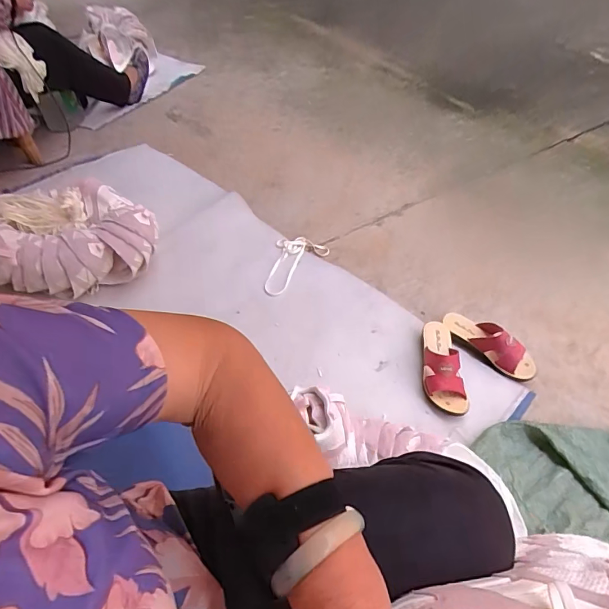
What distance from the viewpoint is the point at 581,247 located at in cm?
127.2

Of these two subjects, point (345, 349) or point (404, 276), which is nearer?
point (345, 349)

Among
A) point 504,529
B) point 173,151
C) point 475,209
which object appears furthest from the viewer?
point 173,151

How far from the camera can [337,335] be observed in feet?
3.458

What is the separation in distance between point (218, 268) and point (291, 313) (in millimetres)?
303

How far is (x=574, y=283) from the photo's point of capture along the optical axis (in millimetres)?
1169

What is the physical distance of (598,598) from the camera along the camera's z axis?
303 mm

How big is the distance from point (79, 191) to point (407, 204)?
3.210 ft

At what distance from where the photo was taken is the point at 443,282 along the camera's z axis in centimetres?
114.3

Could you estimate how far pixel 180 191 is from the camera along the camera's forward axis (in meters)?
1.432

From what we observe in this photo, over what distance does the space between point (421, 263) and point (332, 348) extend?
384mm

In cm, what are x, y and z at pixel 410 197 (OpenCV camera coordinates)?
(35.6, -36.2, 142.1)

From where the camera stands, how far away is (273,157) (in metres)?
1.571

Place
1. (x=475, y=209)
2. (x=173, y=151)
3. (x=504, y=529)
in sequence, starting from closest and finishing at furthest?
1. (x=504, y=529)
2. (x=475, y=209)
3. (x=173, y=151)

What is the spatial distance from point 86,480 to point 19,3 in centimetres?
158.4

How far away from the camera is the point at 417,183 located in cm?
147.6

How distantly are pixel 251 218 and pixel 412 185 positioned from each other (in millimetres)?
584

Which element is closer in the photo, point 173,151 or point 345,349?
point 345,349

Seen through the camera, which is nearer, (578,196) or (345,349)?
(345,349)

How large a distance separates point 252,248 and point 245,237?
0.057 m

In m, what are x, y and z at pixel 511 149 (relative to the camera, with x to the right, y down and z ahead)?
(0.801, -0.599, 1.626)

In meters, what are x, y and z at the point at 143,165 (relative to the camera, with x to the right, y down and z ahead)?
(-0.567, -0.490, 1.481)

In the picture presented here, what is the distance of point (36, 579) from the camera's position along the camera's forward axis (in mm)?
175
